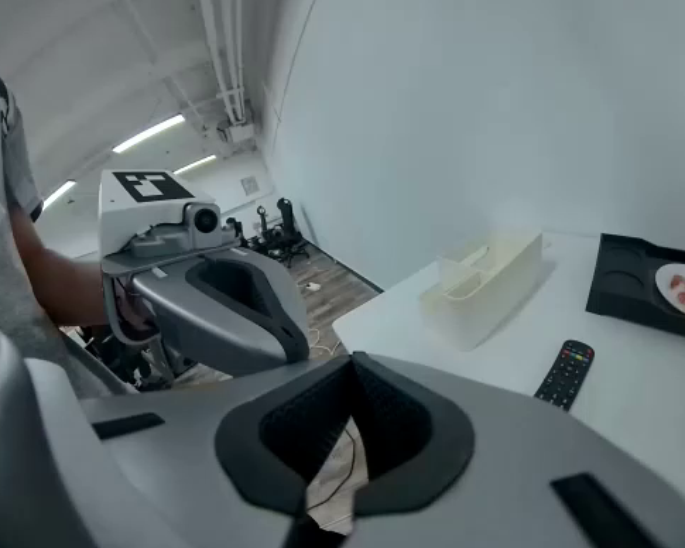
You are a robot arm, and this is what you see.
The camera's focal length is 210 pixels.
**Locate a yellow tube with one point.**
not in this picture

